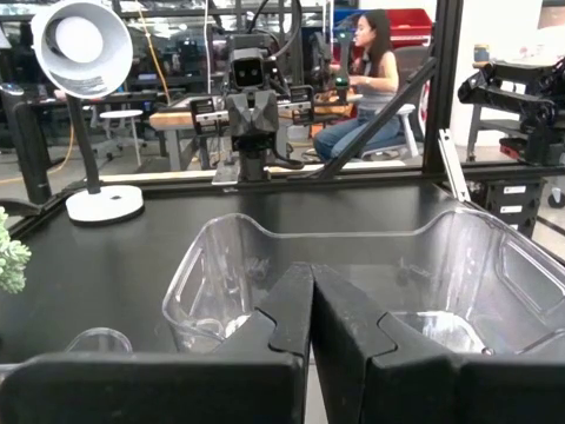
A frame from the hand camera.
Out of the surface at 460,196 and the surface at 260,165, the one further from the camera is the surface at 260,165.
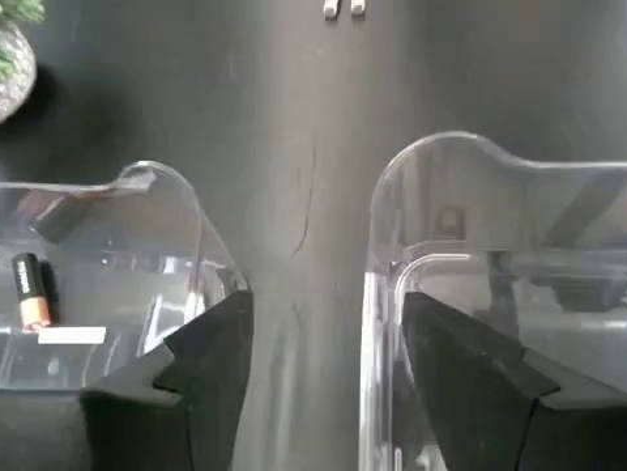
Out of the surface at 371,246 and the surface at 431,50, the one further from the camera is the surface at 431,50.
